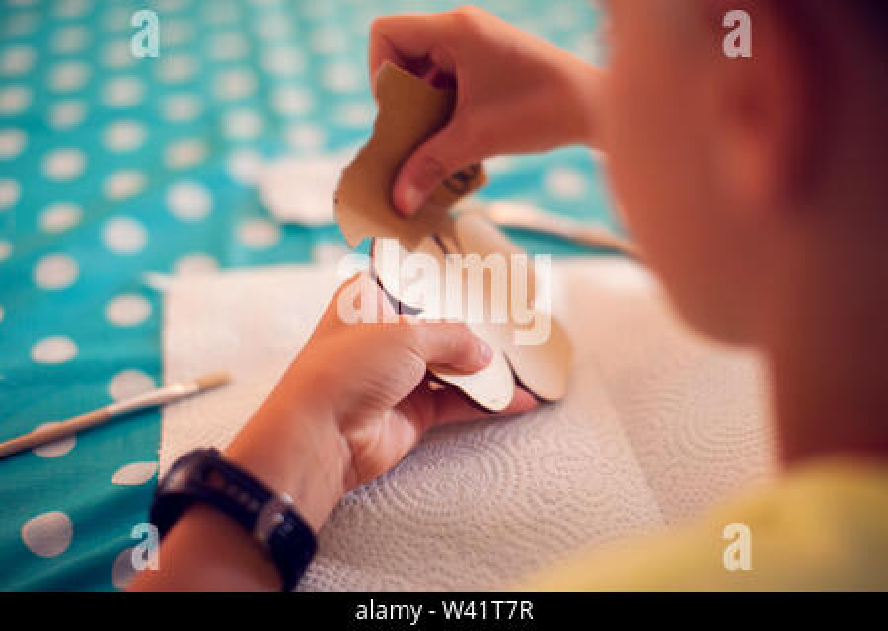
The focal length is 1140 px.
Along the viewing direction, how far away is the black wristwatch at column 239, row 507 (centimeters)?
The camera is 37.0 cm from the black wristwatch at column 239, row 507.
